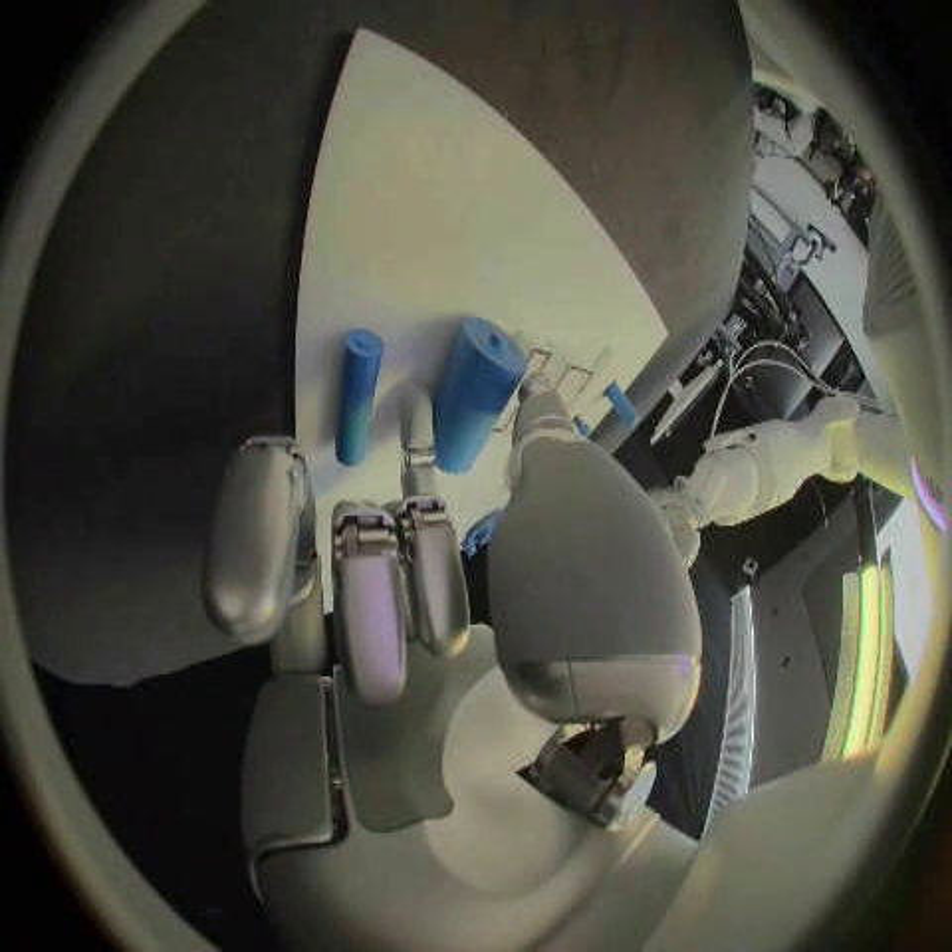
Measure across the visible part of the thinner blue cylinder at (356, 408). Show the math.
Physical size: about 4.9 cm
Edges: (351, 465), (364, 329)
Apparent size = sqrt((364 - 351)^2 + (465 - 329)^2) = 137 px
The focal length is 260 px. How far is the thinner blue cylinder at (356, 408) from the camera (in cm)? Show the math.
Depth = focal length * physical size / apparent size = 260 * 4.9 / 137 = 9.3 cm
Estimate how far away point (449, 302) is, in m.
0.103
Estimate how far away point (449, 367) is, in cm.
11.8
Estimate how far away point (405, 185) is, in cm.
6.3
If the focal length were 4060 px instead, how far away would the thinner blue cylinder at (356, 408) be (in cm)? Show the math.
Depth = focal length * physical size / apparent size = 4060 * 4.9 / 137 = 145.2 cm
